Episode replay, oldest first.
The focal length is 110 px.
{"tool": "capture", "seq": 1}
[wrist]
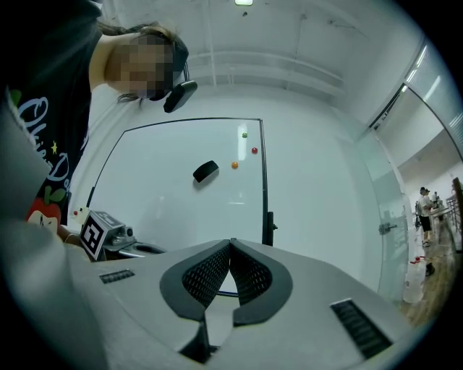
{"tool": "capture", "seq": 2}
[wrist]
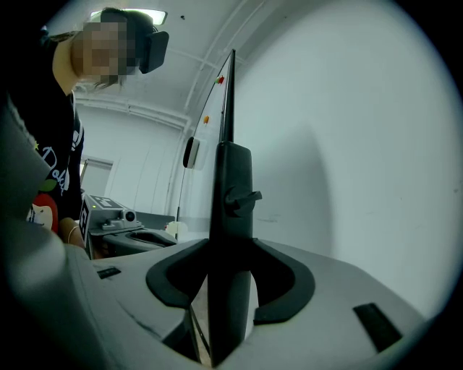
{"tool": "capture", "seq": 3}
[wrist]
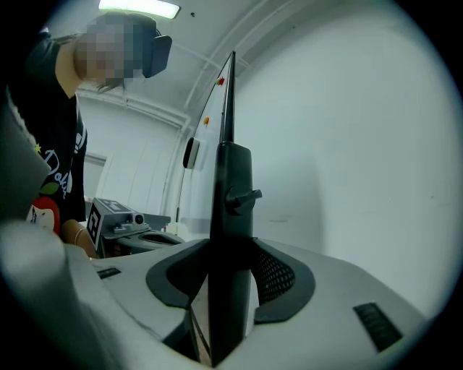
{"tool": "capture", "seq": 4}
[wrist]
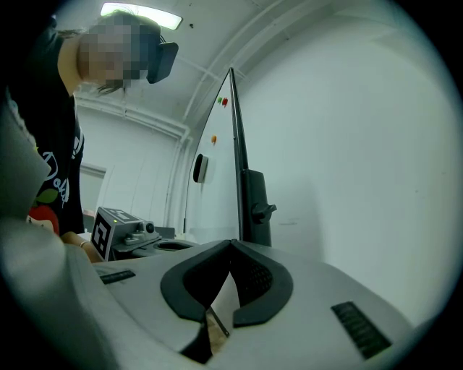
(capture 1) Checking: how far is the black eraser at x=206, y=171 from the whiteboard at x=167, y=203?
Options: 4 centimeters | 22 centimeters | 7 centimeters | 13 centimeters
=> 22 centimeters
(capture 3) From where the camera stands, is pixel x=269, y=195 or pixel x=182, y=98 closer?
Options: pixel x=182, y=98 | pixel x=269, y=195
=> pixel x=269, y=195
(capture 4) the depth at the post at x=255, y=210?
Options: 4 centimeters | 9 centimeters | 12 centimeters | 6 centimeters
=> 12 centimeters
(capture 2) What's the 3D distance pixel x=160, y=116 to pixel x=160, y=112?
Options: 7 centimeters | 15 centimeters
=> 7 centimeters
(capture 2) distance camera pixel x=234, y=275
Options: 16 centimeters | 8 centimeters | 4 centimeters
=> 8 centimeters
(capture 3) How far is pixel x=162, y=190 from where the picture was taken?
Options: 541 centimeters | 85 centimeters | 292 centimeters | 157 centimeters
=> 157 centimeters
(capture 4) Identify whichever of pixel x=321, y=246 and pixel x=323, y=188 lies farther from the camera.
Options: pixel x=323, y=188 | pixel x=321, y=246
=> pixel x=323, y=188
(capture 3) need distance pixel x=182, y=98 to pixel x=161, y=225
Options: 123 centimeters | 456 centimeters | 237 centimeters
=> 237 centimeters
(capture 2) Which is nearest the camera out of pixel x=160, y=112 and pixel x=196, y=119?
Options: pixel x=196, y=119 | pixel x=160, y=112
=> pixel x=160, y=112
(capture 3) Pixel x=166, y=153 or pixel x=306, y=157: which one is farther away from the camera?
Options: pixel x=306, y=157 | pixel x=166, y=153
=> pixel x=166, y=153
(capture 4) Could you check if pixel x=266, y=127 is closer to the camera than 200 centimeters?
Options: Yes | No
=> Yes
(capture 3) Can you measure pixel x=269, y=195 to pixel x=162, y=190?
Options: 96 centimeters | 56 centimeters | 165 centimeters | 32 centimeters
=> 165 centimeters
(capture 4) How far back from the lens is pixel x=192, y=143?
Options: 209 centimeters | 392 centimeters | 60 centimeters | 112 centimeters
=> 209 centimeters
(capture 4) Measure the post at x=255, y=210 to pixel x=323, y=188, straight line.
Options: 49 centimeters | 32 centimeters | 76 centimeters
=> 49 centimeters
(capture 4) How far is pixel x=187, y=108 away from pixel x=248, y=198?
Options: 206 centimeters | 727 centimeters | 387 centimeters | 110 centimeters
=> 206 centimeters
